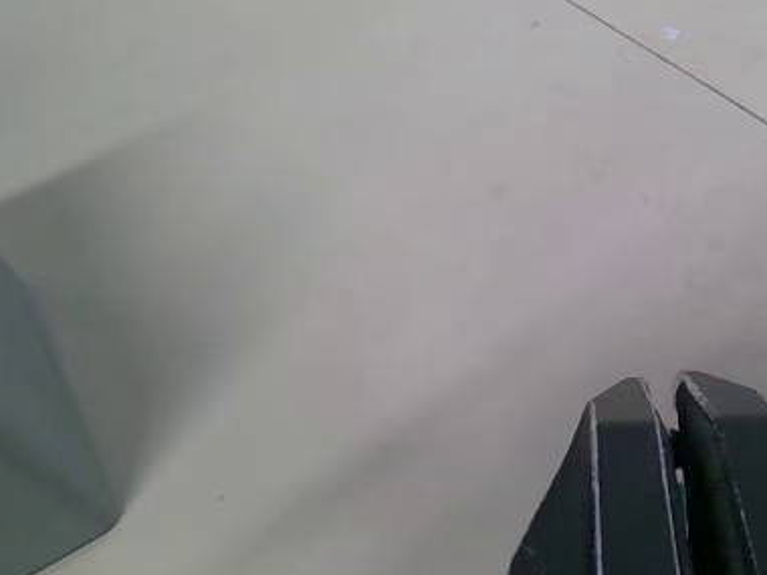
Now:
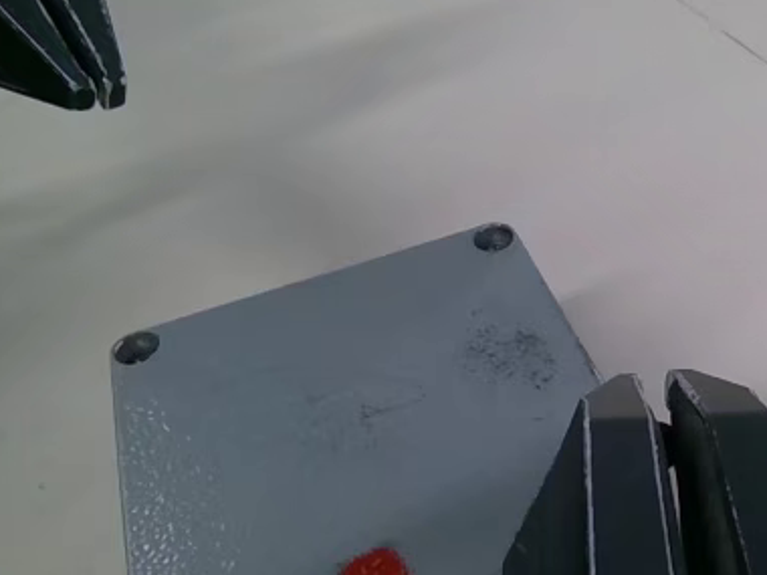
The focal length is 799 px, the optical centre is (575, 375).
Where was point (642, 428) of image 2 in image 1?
on the gripper
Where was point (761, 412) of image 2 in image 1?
on the gripper
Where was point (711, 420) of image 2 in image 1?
on the gripper
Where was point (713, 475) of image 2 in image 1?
on the gripper
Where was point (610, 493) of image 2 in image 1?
on the gripper
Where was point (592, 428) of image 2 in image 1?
on the gripper
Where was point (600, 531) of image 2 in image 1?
on the gripper
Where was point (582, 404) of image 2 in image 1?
on the gripper
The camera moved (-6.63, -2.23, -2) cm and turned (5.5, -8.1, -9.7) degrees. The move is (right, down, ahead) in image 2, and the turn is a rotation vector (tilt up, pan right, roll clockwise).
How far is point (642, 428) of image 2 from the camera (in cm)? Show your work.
Match in image 1: it moves with the camera, so can't triangulate
Depth ≈ 7.8 cm
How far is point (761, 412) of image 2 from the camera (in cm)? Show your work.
Match in image 1: it moves with the camera, so can't triangulate
Depth ≈ 7.9 cm
